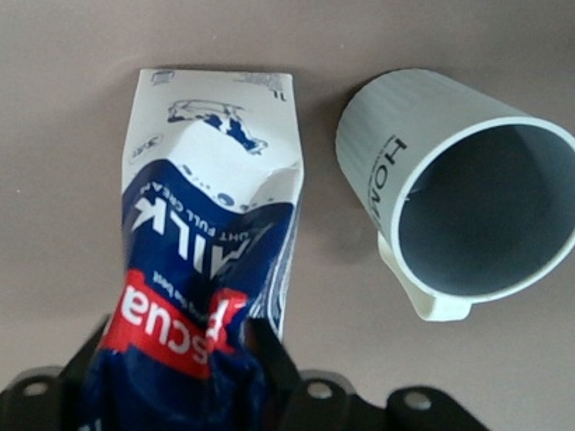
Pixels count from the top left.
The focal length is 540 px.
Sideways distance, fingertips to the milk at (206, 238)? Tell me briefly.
Roughly 0.6 cm to the right for the milk at (206, 238).

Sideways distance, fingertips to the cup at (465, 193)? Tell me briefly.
Roughly 13.4 cm to the right for the cup at (465, 193).

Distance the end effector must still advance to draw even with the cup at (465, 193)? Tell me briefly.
I'd say 11.4 cm.

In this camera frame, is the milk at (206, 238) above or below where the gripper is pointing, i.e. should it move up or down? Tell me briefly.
I'd say up.

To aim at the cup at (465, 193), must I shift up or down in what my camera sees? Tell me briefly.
Direction: up.

